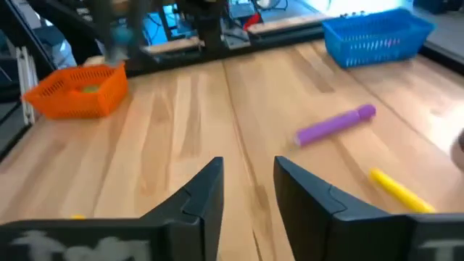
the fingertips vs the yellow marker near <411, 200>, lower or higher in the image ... higher
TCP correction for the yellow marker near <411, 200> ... right 6.2 inches; down 3.3 inches
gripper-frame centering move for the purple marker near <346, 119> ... right 5.5 inches; down 1.6 inches
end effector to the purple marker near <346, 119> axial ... 7.7 inches
